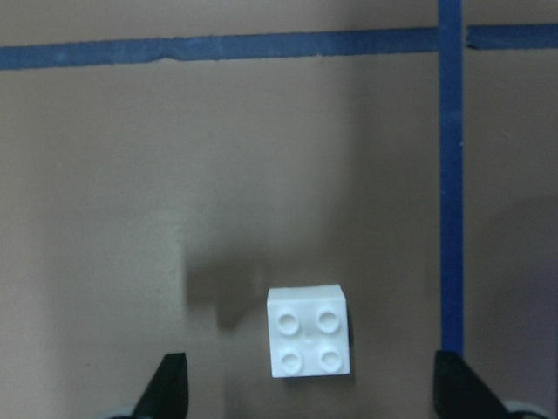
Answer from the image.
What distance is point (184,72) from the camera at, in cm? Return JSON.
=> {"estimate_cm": 16.3}
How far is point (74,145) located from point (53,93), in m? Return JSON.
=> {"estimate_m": 0.022}
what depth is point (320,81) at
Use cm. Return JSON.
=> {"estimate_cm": 16.2}
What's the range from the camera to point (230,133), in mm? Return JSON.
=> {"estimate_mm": 165}
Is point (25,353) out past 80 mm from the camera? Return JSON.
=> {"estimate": true}
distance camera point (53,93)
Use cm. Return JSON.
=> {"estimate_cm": 16.5}
